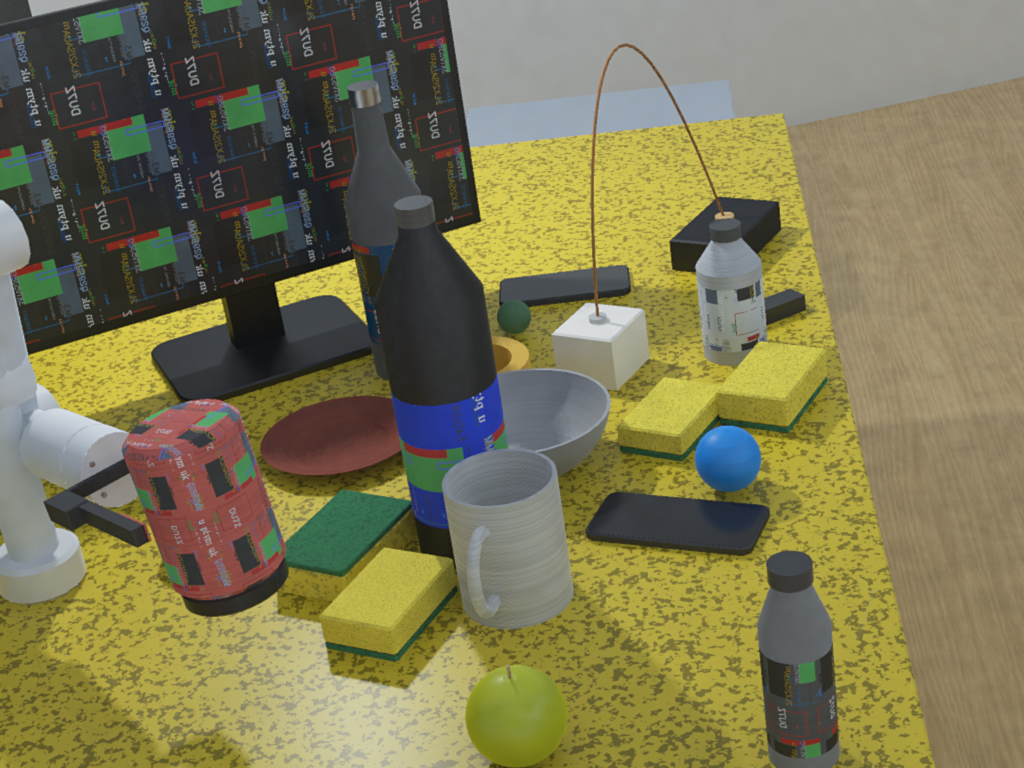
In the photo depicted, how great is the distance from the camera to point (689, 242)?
1959 millimetres

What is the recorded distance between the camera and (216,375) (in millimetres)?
1883

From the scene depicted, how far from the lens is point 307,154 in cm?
187.3

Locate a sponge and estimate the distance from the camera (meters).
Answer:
(344, 542), 1.503 meters

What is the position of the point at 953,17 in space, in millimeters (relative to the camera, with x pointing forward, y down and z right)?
(4301, -872, 1050)

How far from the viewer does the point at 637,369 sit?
1.782 meters

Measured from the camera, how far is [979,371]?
122.58 inches

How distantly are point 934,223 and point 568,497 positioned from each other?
2304 millimetres

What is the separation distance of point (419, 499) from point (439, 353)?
0.143 metres

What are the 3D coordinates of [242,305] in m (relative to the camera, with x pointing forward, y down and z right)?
(1.916, -0.083, -0.286)

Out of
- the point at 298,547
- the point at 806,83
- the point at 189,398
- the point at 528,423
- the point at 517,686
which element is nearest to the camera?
the point at 517,686

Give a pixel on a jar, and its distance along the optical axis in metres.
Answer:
(207, 506), 1.261 metres

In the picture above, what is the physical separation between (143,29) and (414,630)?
0.695 meters

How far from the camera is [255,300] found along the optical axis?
192.0 cm

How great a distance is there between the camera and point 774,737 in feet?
3.992

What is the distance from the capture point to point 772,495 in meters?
1.543

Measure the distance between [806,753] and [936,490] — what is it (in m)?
1.651

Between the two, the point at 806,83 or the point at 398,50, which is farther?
the point at 806,83

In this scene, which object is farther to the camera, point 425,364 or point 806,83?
point 806,83
